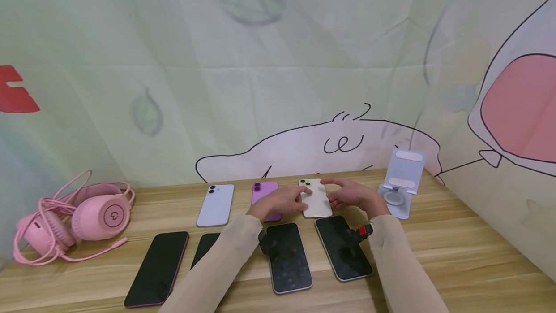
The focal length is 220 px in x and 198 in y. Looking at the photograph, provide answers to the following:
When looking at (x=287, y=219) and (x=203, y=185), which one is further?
(x=203, y=185)

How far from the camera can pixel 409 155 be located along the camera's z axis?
0.489 metres

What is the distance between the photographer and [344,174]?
0.671 meters

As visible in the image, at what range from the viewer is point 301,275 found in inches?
15.55

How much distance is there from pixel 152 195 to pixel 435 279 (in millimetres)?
654

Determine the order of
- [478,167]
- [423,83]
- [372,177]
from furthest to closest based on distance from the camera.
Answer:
[372,177] → [423,83] → [478,167]

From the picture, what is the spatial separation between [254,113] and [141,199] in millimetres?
377

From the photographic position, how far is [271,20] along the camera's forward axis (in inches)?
16.61

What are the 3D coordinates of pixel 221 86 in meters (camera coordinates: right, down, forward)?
(-0.123, -0.168, 0.483)

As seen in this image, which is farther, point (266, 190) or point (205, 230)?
point (266, 190)

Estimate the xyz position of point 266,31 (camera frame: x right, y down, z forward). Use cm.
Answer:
(-2.1, -27.2, 43.1)

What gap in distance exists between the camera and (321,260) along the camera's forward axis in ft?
1.370

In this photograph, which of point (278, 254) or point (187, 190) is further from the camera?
point (187, 190)

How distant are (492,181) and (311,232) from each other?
40.3cm

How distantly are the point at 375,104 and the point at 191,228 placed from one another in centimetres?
54.9

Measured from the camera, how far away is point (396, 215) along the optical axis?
0.508 metres

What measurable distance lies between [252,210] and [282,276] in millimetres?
141

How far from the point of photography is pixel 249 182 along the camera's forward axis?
0.624m

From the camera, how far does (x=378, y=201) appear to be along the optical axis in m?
0.405

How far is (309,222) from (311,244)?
58mm

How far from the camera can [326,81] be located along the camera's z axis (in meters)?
0.502

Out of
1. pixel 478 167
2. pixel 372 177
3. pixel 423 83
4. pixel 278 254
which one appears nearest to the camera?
pixel 278 254

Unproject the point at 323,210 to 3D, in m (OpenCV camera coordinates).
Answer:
(0.111, 0.144, 0.521)
